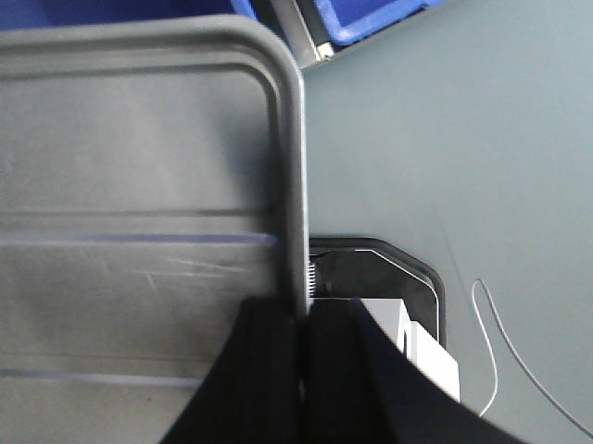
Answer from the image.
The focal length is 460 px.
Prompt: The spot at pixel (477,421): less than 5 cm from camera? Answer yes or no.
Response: no

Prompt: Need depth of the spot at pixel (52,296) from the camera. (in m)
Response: 0.140 m

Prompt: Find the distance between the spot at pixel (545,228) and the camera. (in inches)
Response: 36.5 in

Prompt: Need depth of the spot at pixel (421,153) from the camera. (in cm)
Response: 89.2 cm

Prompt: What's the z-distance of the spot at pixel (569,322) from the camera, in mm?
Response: 1041 mm

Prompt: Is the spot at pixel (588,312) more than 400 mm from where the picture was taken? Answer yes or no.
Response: yes

